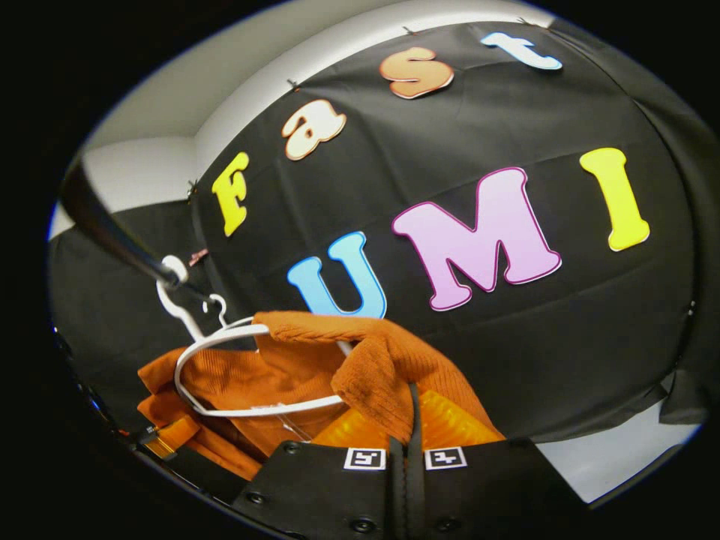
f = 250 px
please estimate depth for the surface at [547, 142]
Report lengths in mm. 360
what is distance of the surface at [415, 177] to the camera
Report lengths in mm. 536
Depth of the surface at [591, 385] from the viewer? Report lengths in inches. 14.9
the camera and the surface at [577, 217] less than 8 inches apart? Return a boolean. false
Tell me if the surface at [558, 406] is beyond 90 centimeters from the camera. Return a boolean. false
